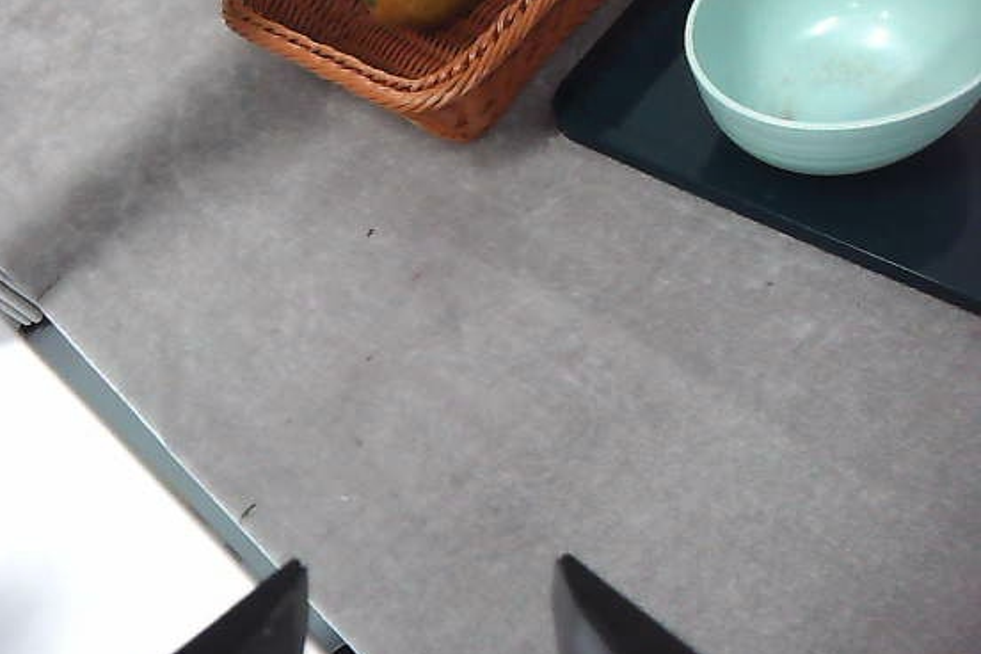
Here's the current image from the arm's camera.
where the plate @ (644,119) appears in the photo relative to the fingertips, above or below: Above.
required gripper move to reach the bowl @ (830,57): 0.183 m to the right, 0.082 m up, 0.292 m forward.
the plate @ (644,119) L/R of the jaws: Right.
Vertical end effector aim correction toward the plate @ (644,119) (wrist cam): Up.
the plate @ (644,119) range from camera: 0.393 m.
